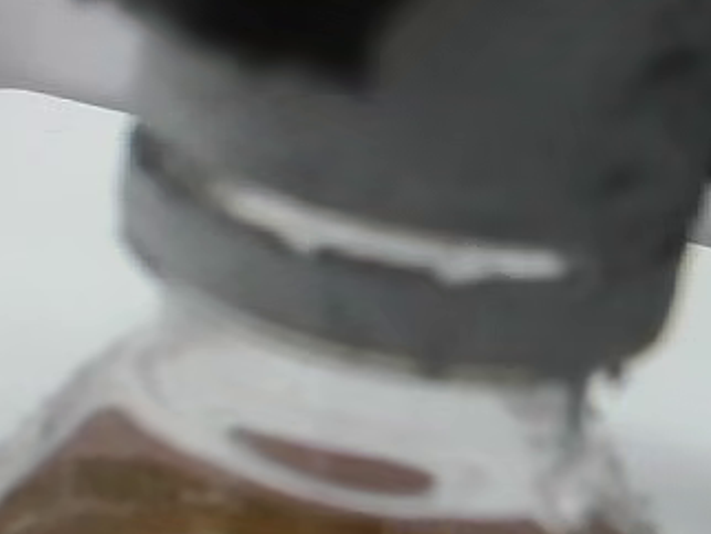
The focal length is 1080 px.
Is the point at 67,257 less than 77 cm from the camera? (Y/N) Y
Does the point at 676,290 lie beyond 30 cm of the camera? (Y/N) Y
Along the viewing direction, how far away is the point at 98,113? Approx. 72.2 cm
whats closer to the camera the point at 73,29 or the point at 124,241 The point at 124,241
